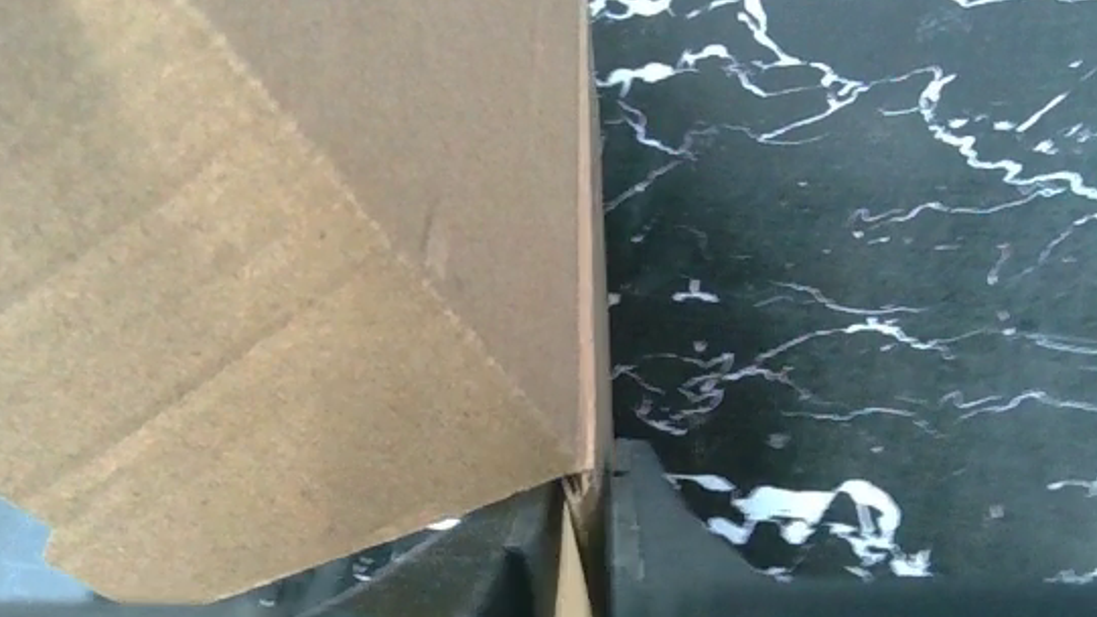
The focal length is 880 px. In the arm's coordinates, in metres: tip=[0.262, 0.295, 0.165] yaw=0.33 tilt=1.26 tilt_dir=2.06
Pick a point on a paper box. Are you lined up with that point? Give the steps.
Paper box: pixel (183, 216)
Going straight down, the gripper lands at: (583, 460)
Error right in the picture: about -0.008 m
Error up in the picture: about 0.011 m
Picture right, in the arm's axes = (cos(yaw), sin(yaw)) = (cos(0.33), sin(0.33)) = (0.946, 0.324)
Picture up, in the arm's axes = (-sin(yaw), cos(yaw)) = (-0.324, 0.946)
Move = error right * picture right + error up * picture up = -0.008 * (0.946, 0.324) + 0.011 * (-0.324, 0.946) = (-0.011, 0.008) m
Goal = tip + move = (0.262, 0.295) + (-0.011, 0.008) = (0.251, 0.303) m
Distance to move = sqrt((-0.011)^2 + 0.008^2) = 0.014 m
Lined up (within 0.02 m)? 0.014 < 0.02, so yes
